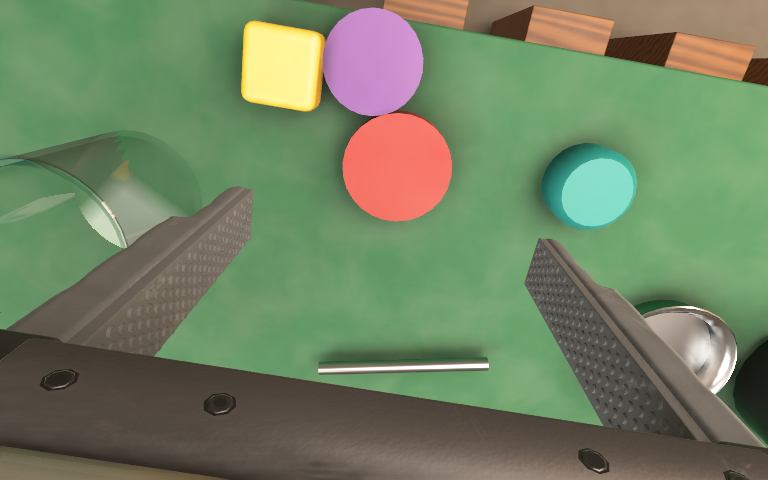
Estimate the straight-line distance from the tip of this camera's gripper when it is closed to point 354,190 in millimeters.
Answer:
97

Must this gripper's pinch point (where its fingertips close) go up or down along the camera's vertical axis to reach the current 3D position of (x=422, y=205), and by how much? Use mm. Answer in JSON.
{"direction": "up", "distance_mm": 22}

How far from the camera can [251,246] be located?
0.333 metres

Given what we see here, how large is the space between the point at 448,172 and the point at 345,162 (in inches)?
2.60

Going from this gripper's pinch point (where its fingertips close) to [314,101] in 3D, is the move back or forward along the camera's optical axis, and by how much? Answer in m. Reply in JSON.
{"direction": "forward", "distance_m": 0.063}

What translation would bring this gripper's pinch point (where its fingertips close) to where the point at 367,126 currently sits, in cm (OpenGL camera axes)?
(-1.4, 6.9, -7.3)

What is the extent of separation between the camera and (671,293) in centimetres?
33.8

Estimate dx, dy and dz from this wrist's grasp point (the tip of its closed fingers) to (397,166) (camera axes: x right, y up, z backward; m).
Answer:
(0.004, 0.046, -0.082)

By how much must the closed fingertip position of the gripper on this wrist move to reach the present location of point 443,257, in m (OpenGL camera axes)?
(0.039, -0.014, -0.124)

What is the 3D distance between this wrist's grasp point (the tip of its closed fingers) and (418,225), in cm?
11.8

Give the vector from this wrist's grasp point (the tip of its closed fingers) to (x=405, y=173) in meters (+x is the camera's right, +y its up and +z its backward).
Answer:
(0.010, 0.042, -0.084)

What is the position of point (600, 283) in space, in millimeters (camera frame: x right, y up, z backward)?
(160, -32, -336)

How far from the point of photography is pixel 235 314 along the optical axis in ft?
1.164

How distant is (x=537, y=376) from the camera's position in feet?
1.208

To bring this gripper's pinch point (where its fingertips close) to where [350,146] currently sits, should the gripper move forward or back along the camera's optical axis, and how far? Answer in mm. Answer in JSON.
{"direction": "forward", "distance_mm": 78}

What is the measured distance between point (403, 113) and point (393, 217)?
6.7 cm

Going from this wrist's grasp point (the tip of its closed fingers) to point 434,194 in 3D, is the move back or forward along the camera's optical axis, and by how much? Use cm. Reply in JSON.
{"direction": "forward", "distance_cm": 8.8}

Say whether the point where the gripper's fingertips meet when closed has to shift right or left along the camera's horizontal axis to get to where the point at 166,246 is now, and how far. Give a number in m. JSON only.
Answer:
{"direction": "left", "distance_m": 0.069}

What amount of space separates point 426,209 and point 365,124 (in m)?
0.067

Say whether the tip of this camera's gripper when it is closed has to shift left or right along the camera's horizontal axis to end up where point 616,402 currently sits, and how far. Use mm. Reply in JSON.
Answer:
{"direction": "right", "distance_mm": 60}
